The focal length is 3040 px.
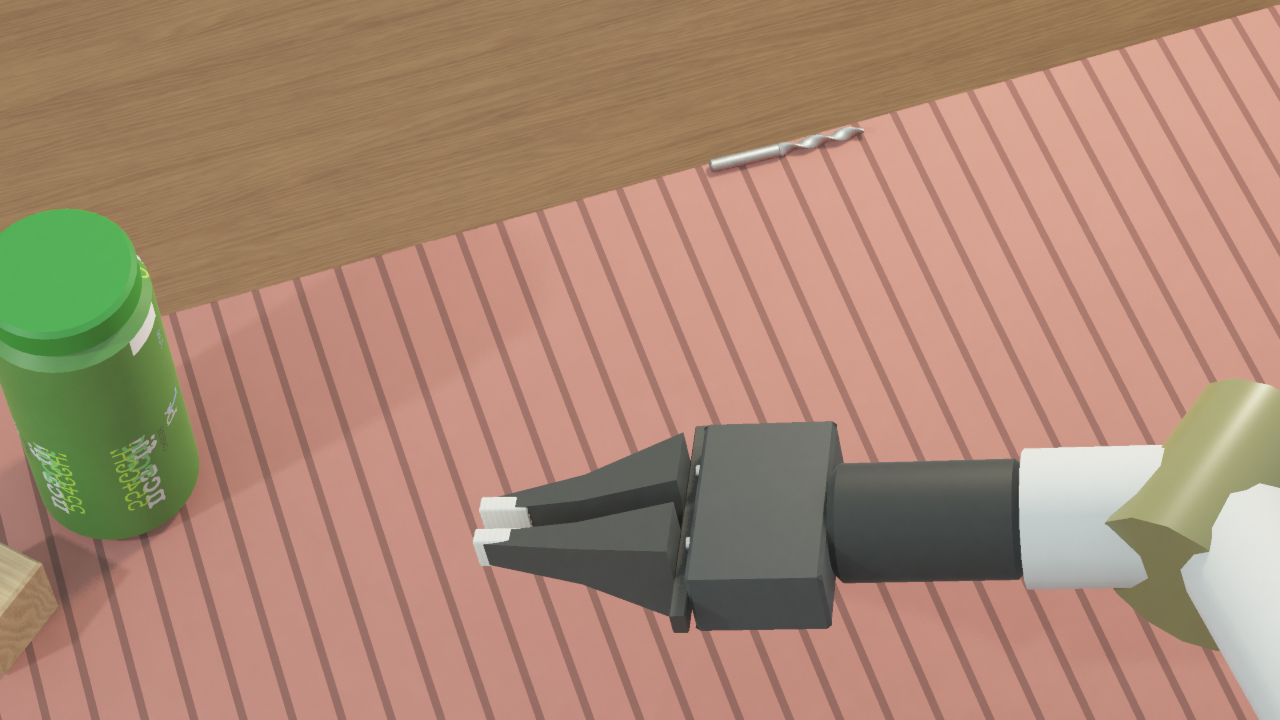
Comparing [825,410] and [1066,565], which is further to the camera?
[825,410]

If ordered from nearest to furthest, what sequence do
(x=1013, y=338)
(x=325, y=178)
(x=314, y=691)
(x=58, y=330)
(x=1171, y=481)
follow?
1. (x=1171, y=481)
2. (x=58, y=330)
3. (x=314, y=691)
4. (x=1013, y=338)
5. (x=325, y=178)

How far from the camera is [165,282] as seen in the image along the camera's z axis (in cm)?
230.3

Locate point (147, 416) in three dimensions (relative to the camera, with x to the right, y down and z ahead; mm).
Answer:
(-193, 22, 1195)

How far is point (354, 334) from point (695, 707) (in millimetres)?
234

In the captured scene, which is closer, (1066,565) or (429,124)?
(1066,565)

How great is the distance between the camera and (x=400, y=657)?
1218 mm

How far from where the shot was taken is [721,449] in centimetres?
111.1

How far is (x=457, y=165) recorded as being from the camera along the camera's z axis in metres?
2.358

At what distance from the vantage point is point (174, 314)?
1.319 meters

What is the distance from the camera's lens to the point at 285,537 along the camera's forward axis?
1252 mm

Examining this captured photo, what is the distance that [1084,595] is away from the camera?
1224mm

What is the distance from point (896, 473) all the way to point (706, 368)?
0.742ft

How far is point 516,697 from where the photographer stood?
3.955ft

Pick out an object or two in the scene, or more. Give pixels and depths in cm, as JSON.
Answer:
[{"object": "jar", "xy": [92, 376], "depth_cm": 115.5}]

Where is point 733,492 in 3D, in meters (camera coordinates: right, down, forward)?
(0.034, 0.048, 1.096)

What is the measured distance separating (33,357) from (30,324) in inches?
0.66

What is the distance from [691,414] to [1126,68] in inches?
10.70
